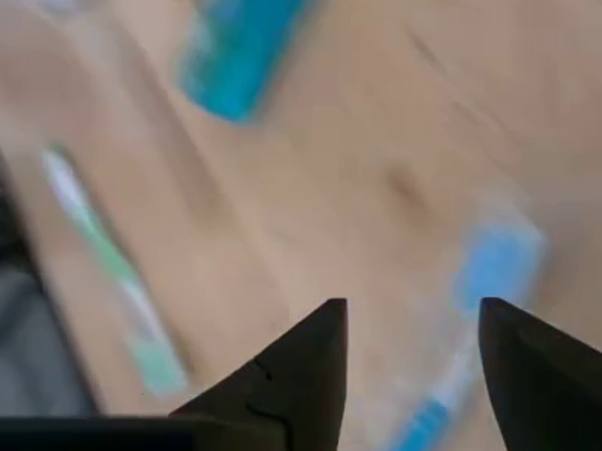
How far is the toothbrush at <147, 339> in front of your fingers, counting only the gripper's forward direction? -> about 138 mm
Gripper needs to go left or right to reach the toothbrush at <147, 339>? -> left
